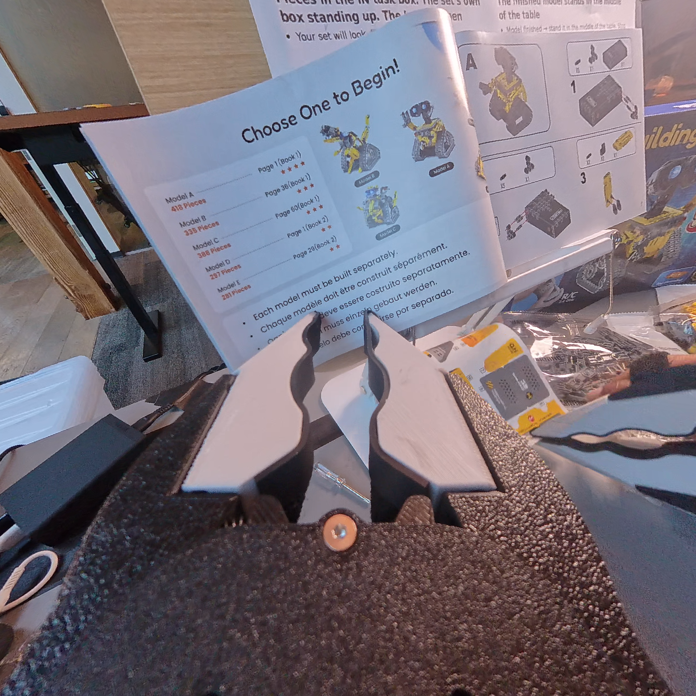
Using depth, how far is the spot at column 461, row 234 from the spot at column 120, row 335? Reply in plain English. The segment joining the spot at column 461, row 234 and the spot at column 120, row 335 has a length of 7.2 feet.
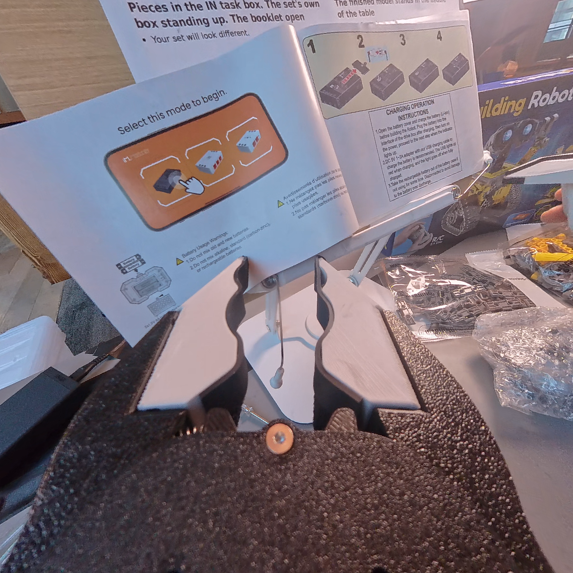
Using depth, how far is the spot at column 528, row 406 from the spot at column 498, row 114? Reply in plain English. The segment joining the spot at column 528, row 406 and the spot at column 498, row 114 has a length of 1.2 feet.
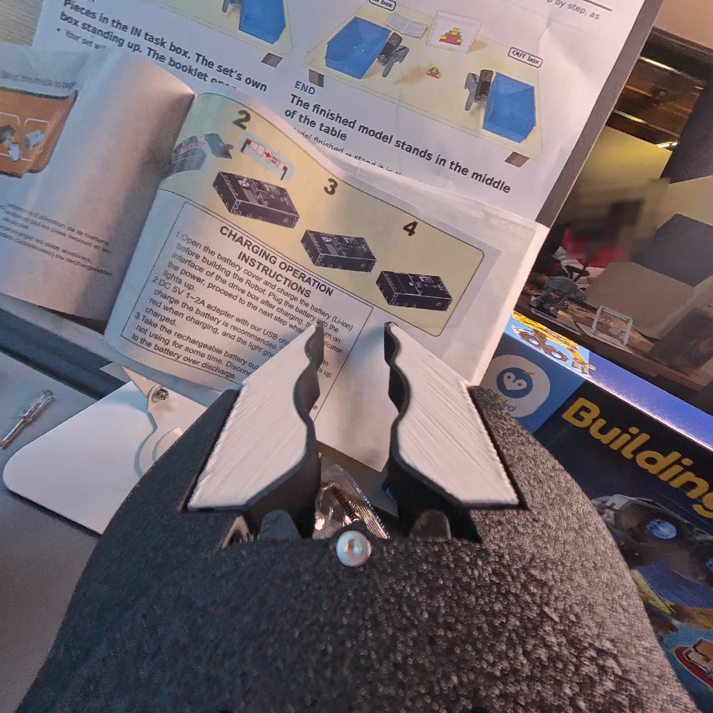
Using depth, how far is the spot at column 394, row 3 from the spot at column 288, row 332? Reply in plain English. The segment joining the spot at column 394, row 3 and the spot at column 288, row 332 has a length of 0.5 feet.
